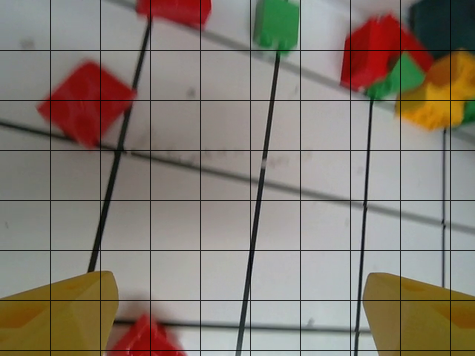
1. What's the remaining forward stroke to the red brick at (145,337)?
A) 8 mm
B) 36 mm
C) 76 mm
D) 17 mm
B)
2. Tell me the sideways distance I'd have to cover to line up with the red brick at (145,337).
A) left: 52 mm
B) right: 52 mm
A)
